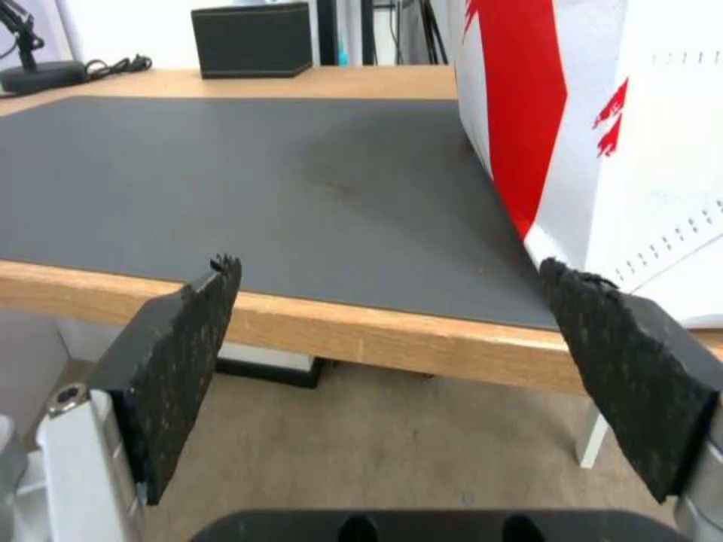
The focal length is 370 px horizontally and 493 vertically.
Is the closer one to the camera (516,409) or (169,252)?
(169,252)

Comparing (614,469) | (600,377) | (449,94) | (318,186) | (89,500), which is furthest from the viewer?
(614,469)

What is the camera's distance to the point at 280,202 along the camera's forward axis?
1.106ft

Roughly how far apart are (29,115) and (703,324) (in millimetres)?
863

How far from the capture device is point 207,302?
111mm

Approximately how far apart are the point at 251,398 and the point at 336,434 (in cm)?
31.2

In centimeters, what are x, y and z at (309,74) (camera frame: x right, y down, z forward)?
(-10.9, -30.4, 75.2)

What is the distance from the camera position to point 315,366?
1.253 metres

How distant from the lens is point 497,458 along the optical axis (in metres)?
1.055

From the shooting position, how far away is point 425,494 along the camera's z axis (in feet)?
3.244

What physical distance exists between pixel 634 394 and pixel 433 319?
0.127 metres

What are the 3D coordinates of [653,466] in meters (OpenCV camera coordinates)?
(0.066, 0.033, 0.083)

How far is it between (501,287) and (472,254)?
0.035 m

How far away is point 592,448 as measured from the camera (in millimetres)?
1006

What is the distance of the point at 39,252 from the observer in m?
0.293

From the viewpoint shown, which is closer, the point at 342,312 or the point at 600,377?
the point at 600,377

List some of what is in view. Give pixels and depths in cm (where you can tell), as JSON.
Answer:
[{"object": "bag", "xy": [602, 136]}, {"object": "mat", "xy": [263, 173], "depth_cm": 38.9}]

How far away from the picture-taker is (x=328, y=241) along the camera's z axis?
28.4cm
